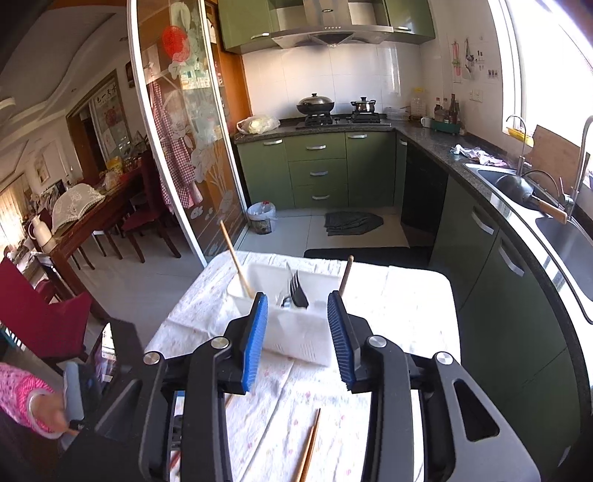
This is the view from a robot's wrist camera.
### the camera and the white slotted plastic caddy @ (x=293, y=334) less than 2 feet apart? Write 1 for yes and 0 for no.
1

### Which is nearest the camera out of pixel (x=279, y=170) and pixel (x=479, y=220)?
Pixel (x=479, y=220)

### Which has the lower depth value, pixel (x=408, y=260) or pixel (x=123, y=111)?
Pixel (x=408, y=260)

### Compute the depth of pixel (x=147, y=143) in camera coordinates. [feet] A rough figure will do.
About 7 feet

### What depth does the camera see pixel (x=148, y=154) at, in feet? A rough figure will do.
About 4 feet

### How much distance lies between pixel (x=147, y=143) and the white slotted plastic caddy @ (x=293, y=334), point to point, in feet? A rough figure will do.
About 9 feet

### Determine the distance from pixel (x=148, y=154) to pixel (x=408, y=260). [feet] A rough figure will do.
About 7 feet

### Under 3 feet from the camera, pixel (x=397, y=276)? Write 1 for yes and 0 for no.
1

